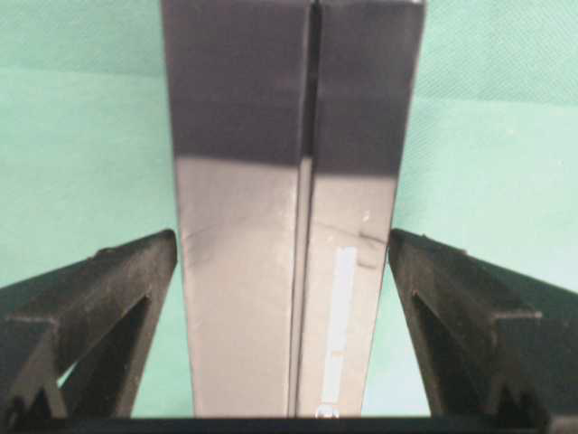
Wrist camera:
Operator: Distance of the surface at (293, 329) from the lens?
Robot: 6.2 inches.
Operator: Distance of the surface at (480, 359) from the lens?
Robot: 3.9 inches.
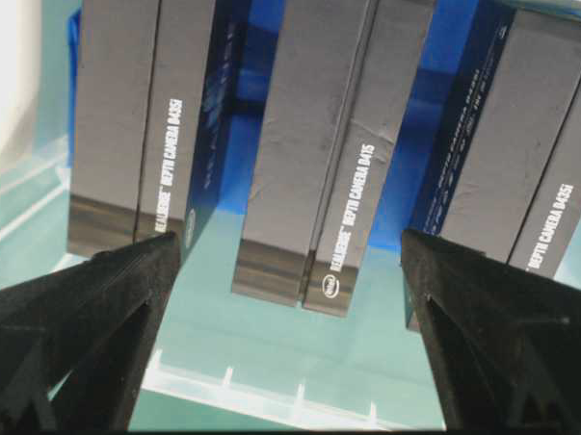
Operator: Distance of the surface at (289, 191) from the lens?
Robot: 10.4 inches.
Operator: Distance of the surface at (100, 166) from the lens?
Robot: 10.7 inches.
